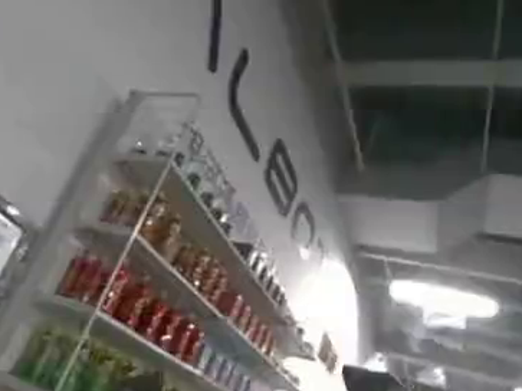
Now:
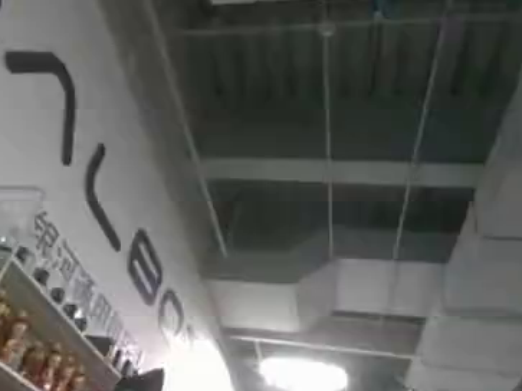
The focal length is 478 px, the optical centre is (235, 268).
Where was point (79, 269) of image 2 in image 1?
[221, 177]
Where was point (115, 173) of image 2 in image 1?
[257, 80]
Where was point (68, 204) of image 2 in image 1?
[212, 112]
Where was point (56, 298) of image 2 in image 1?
[206, 202]
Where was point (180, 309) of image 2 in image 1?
[312, 223]
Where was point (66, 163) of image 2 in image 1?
[212, 70]
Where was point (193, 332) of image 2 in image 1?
[323, 247]
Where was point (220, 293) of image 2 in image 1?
[353, 209]
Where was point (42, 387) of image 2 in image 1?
[193, 283]
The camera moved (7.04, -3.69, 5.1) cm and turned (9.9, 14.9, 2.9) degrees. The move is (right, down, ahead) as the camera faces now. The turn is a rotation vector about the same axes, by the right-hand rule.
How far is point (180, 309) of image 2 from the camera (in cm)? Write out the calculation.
Match in image 1: (312, 223)
Lens distortion: small
Corrected for the turn = (312, 223) rotated by (-9.9, -14.9, -2.9) degrees = (186, 306)
Shift in x = 186 − 180 = 6 px, too small to triangulate
Depth ≈ 452.0 cm
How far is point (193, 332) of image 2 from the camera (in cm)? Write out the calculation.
Match in image 1: (323, 247)
Lens distortion: small
Corrected for the turn = (323, 247) rotated by (-9.9, -14.9, -2.9) degrees = (198, 329)
Shift in x = 198 − 193 = 5 px, too small to triangulate
Depth ≈ 489.4 cm
